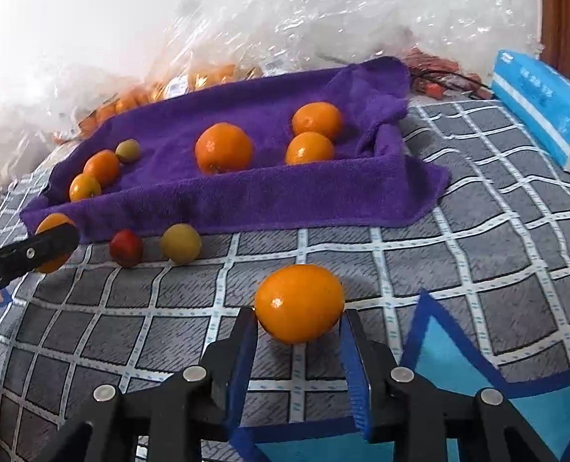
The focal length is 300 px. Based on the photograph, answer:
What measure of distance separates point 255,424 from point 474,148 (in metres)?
0.25

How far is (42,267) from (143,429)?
0.454 feet

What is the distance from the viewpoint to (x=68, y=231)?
0.15 meters

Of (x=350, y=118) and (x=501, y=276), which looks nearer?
(x=501, y=276)

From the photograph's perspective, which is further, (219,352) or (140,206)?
(140,206)

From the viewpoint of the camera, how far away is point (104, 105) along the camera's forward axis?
41.5 cm

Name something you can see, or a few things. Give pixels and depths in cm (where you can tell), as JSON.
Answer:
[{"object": "blue tissue pack", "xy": [558, 122]}, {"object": "towel", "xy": [243, 201], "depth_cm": 17.7}, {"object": "checked cloth", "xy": [514, 250], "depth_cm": 12.7}, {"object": "round orange", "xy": [298, 304], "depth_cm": 10.9}, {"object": "red fruit", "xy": [126, 248], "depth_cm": 17.9}, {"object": "yellow-green fruit", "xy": [180, 243], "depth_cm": 17.1}]

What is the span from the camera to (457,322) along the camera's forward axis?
118 millimetres

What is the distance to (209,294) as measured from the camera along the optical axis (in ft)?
0.52

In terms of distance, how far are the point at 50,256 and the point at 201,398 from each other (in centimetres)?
13.9

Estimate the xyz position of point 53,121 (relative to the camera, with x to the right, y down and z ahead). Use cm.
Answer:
(-38.8, -18.6, 37.2)

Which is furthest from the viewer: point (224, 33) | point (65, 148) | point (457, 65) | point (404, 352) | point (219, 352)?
point (65, 148)

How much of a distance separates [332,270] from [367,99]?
0.16m

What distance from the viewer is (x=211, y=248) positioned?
0.19 m

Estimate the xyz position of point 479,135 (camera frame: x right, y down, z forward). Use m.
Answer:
(0.172, -0.087, 0.221)

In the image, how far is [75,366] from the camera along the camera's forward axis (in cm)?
13.0

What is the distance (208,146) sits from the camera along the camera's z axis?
0.675 feet

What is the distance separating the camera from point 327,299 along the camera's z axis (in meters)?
0.11
